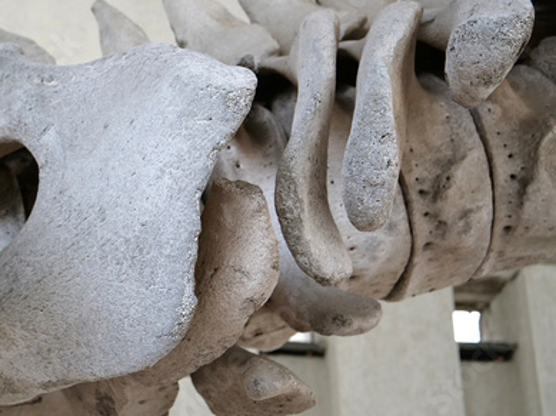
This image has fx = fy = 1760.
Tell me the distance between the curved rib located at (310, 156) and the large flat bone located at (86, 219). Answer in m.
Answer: 0.43
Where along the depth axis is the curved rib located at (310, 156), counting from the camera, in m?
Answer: 3.21
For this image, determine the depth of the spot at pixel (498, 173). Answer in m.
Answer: 3.54
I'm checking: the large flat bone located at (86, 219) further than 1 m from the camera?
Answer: yes
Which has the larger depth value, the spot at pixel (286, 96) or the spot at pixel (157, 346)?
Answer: spot at pixel (286, 96)
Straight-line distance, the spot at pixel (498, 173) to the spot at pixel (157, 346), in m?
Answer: 0.92
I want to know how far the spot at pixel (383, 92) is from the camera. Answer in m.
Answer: 3.08
